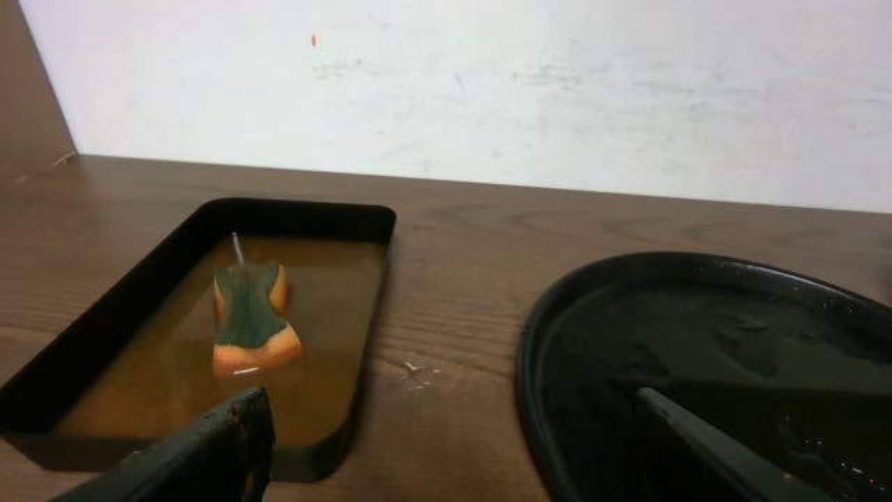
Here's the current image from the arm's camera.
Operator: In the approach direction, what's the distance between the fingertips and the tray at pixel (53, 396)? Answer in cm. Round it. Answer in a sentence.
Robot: The tray at pixel (53, 396) lies ahead of the gripper tips, along the gripper axis, by 13 centimetres.
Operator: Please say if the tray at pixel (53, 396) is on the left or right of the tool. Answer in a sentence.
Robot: In the photo, the tray at pixel (53, 396) is found to the left of the gripper.
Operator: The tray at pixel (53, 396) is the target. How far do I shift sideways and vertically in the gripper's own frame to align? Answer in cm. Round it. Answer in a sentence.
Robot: The in-plane displacement from the gripper axis to the tray at pixel (53, 396) amounts to 23 centimetres left and 12 centimetres down.
